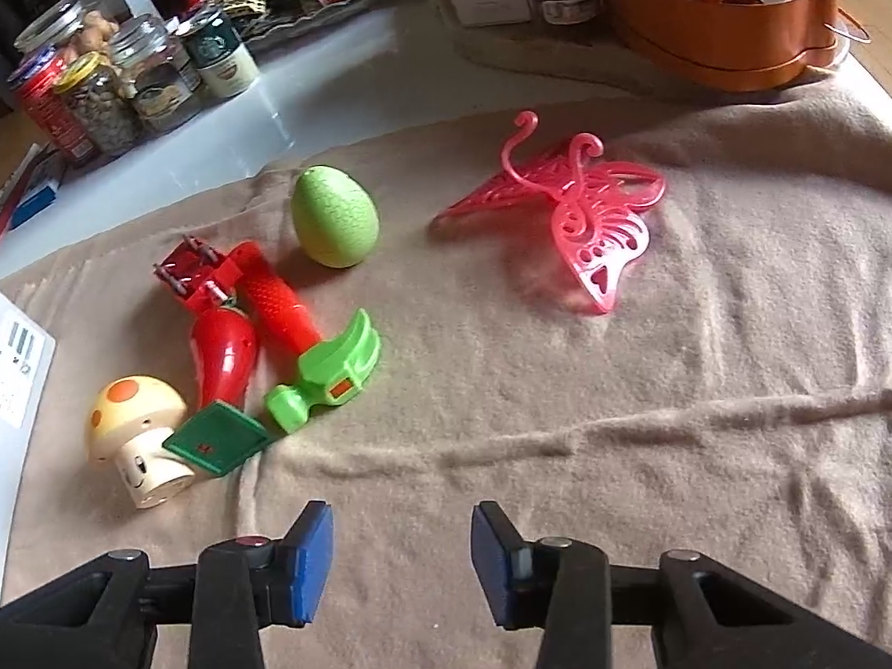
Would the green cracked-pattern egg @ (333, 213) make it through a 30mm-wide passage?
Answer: No
